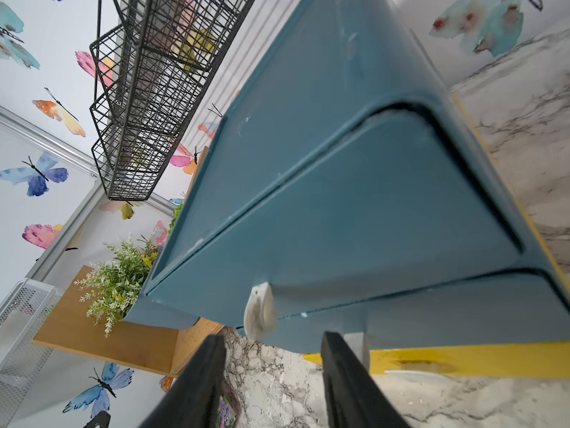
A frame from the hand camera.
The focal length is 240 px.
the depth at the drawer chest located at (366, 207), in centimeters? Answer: about 6.9 centimeters
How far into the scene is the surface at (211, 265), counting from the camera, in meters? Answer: about 0.111 meters
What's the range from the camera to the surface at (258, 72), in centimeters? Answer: about 22.3 centimeters
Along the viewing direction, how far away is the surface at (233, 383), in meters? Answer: about 0.402 meters
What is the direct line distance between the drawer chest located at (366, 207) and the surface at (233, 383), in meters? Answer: about 0.442 meters
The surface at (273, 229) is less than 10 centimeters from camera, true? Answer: yep
